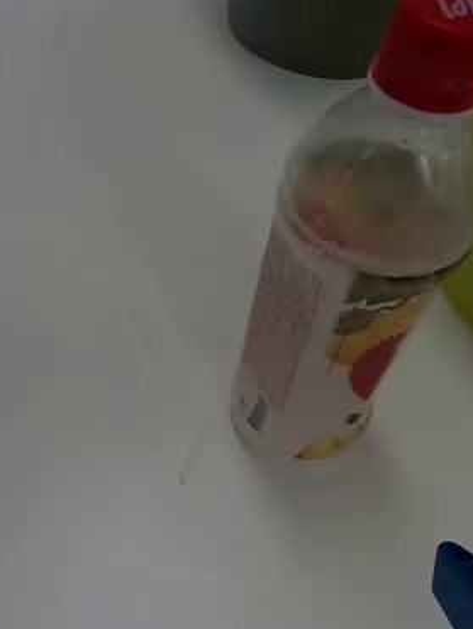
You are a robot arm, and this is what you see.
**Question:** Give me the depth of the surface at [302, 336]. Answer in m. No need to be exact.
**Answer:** About 0.24 metres from the camera.

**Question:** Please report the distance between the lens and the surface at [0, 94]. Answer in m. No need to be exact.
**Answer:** I'd estimate 0.46 metres.

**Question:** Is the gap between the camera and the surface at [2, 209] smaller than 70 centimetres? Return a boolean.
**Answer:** True

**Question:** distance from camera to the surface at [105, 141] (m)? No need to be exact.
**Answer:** That's 0.45 metres.

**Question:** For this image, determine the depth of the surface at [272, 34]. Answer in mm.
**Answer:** 517 millimetres or so.

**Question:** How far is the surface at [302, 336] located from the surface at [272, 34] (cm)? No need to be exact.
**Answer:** My estimate is 35 centimetres.

